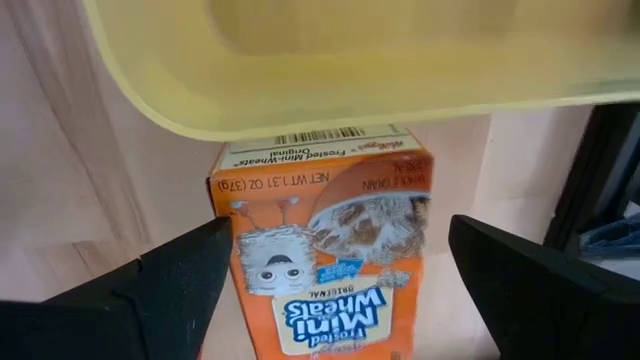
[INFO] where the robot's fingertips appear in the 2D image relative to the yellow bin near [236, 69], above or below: below
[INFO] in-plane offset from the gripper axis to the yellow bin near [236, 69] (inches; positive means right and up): [-1.6, +2.0]
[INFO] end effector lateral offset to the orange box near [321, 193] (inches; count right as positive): -0.4
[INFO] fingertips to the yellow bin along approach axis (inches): 1.3
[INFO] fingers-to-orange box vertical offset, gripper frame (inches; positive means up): +0.5
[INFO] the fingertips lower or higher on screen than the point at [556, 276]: higher
